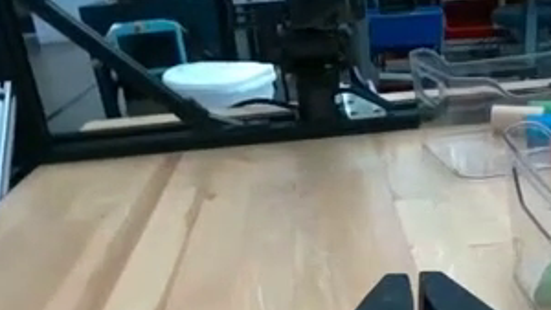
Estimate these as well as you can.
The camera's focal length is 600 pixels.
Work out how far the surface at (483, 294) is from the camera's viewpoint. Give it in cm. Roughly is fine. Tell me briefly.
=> Relative to the camera, the surface at (483, 294) sits at a depth of 39 centimetres.
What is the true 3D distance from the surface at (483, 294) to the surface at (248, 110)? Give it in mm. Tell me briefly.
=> The distance of the surface at (483, 294) from the surface at (248, 110) is about 573 millimetres.
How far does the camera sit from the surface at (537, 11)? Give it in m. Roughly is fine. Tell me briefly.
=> The estimated depth of the surface at (537, 11) from the camera is 3.23 metres.
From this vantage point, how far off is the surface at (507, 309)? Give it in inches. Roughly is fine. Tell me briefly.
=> The estimated depth of the surface at (507, 309) from the camera is 15 inches.
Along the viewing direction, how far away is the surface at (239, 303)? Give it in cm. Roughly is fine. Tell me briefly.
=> The surface at (239, 303) appears at a camera distance of 43 centimetres.
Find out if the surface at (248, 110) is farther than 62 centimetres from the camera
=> yes
